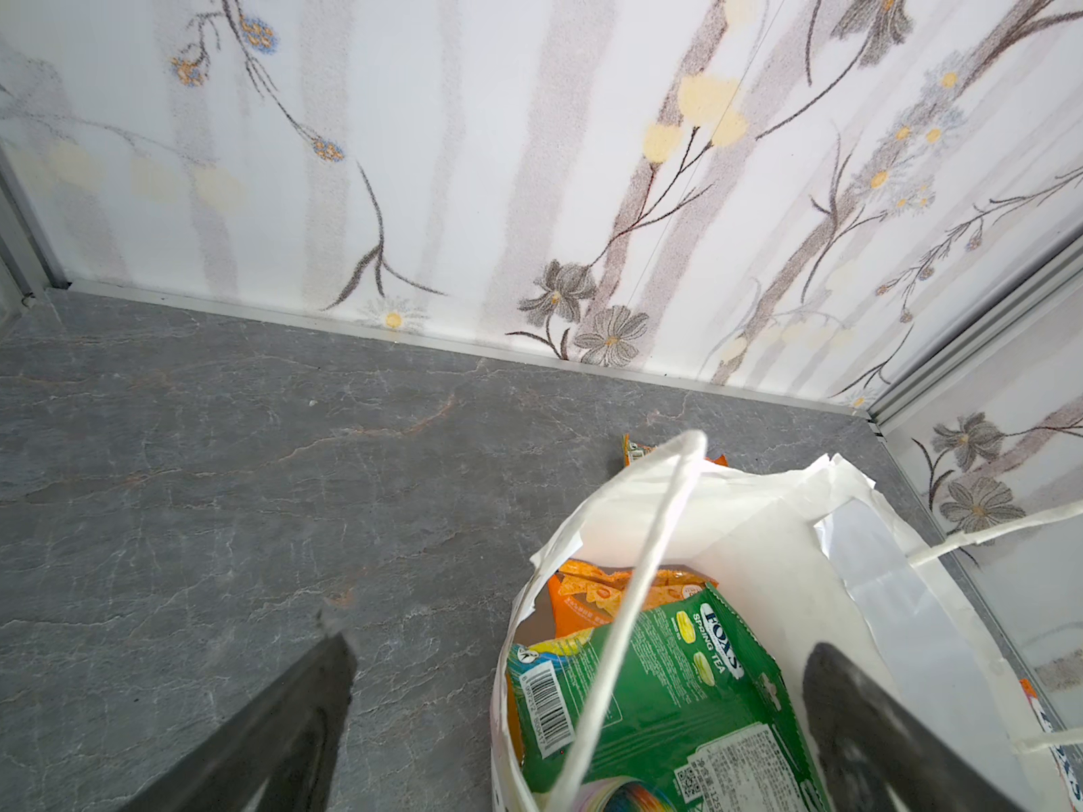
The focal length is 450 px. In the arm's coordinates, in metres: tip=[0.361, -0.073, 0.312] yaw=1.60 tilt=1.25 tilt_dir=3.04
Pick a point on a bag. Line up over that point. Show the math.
Bag: at (776, 556)
Where the gripper would land: (402, 799)
Gap right in the picture ≈ 0.171 m
Gap up in the picture ≈ 0.096 m
Picture right, in the arm's axes = (cos(yaw), sin(yaw)) = (cos(1.60), sin(1.60)) = (-0.029, 1.000)
Picture up, in the arm's axes = (-sin(yaw), cos(yaw)) = (-1.000, -0.029)
Move = gap right · picture right + gap up · picture up = 0.171 · (-0.029, 1.000) + 0.096 · (-1.000, -0.029) = (-0.101, 0.168) m
New position = tip + move = (0.361, -0.073) + (-0.101, 0.168) = (0.260, 0.095) m
Distance to move = √((-0.101)² + 0.168²) = 0.196 m
Already lined up (within 0.02 m)? 0.196 ≥ 0.02, so no
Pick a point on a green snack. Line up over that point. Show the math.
Green snack: at (700, 742)
Where the gripper would land: (402, 799)
Gap right in the picture ≈ 0.122 m
Gap up in the picture ≈ 0.012 m
Picture right, in the arm's axes = (cos(yaw), sin(yaw)) = (cos(1.60), sin(1.60)) = (-0.029, 1.000)
Picture up, in the arm's axes = (-sin(yaw), cos(yaw)) = (-1.000, -0.029)
Move = gap right · picture right + gap up · picture up = 0.122 · (-0.029, 1.000) + 0.012 · (-1.000, -0.029) = (-0.016, 0.122) m
New position = tip + move = (0.361, -0.073) + (-0.016, 0.122) = (0.345, 0.049) m
Distance to move = √((-0.016)² + 0.122²) = 0.123 m
Already lined up (within 0.02 m)? 0.123 ≥ 0.02, so no
